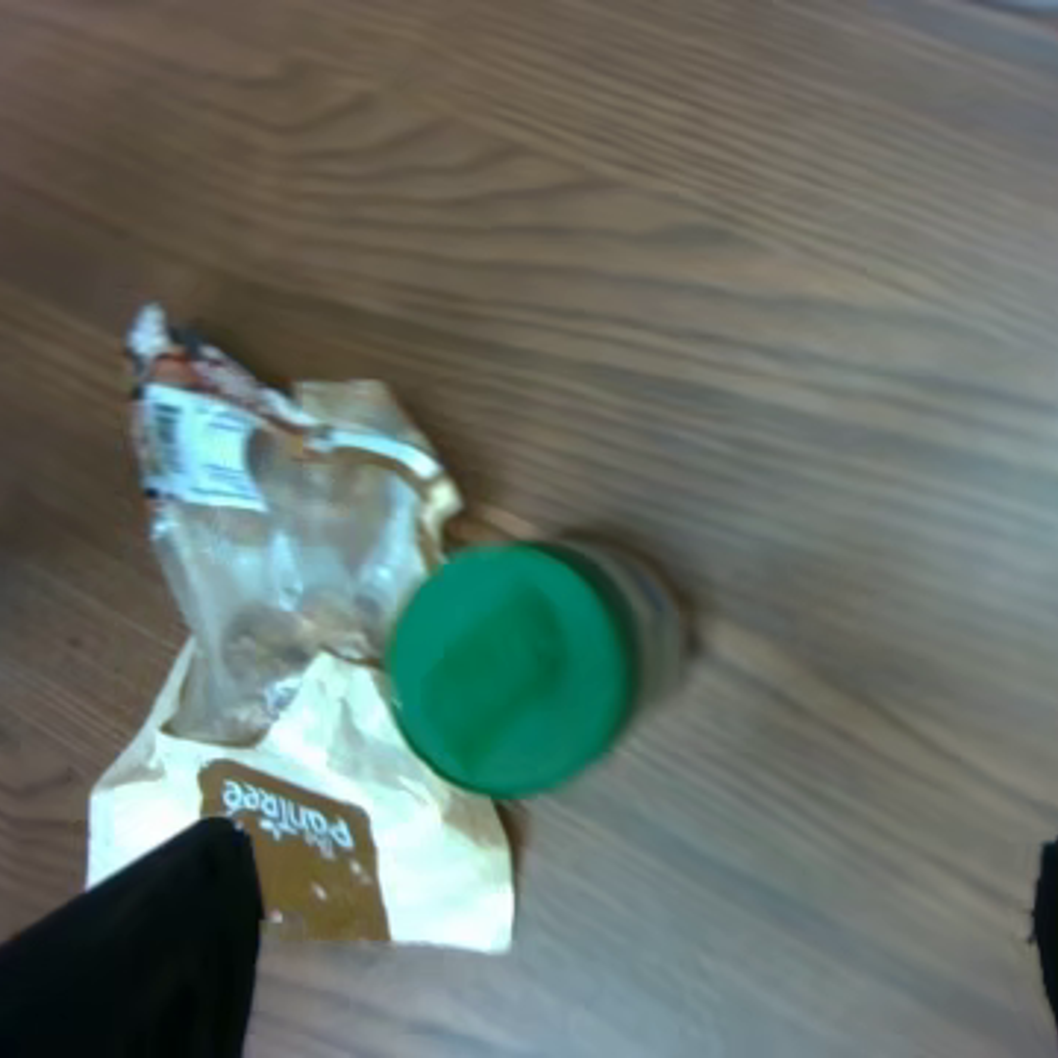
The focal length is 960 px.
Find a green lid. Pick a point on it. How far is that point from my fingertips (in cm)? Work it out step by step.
Where the fingertips would meet: pixel (668, 875), depth ≈ 9.5 cm
Green lid: pixel (512, 636), depth ≈ 24.3 cm
Forward = object depth - fingertip depth = 24.3 - 9.5 = 14.8 cm
Right of the fingertips ≈ -4.0 cm
Down from the fingertips ≈ -0.7 cm
Straight-line distance = sqrt(forward^2 + right^2 + down^2) = sqrt(14.8^2 + (-4.0)^2 + (-0.7)^2) = 15.3 cm
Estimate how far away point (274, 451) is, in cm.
30.3
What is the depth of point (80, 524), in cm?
36.9
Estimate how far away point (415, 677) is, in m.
0.25
